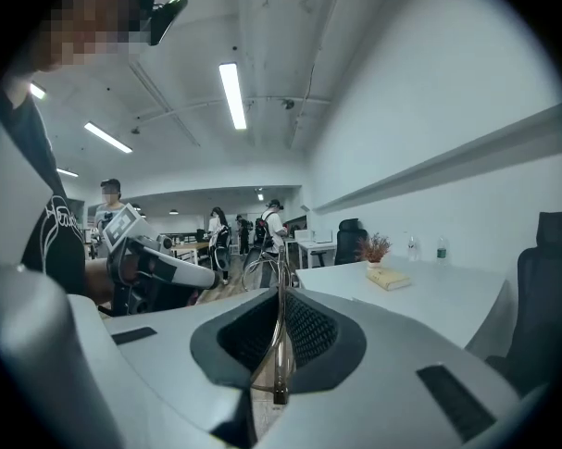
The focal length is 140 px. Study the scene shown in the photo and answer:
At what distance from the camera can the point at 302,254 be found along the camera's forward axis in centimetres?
285.4

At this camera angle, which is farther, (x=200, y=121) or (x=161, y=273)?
(x=200, y=121)

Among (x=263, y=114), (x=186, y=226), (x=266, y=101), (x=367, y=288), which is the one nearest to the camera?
(x=367, y=288)

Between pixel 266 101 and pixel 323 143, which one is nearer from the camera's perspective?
pixel 266 101

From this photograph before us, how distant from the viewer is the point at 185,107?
5.747 feet

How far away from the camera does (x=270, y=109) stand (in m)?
2.075

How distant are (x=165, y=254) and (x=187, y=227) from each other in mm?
4883

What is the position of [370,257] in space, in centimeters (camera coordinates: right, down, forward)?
(58.1, 21.9, 80.6)

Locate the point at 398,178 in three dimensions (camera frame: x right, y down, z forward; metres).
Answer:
(1.066, -0.417, 1.010)

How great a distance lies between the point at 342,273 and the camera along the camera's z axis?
0.903 m

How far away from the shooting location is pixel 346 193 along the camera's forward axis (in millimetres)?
1740

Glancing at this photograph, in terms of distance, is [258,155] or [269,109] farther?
[258,155]

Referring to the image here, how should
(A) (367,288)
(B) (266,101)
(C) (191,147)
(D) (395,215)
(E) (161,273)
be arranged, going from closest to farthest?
(E) (161,273), (A) (367,288), (D) (395,215), (B) (266,101), (C) (191,147)

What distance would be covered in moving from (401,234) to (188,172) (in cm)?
431.6

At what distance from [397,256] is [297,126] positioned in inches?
108.98

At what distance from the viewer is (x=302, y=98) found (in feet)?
5.592

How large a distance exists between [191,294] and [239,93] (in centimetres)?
217.5

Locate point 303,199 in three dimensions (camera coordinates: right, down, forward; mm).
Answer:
(546, -616, 3383)

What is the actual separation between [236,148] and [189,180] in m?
1.457

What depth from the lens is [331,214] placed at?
2.538m

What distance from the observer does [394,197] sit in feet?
3.610

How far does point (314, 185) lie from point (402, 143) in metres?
2.242

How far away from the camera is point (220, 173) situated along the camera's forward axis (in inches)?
126.11
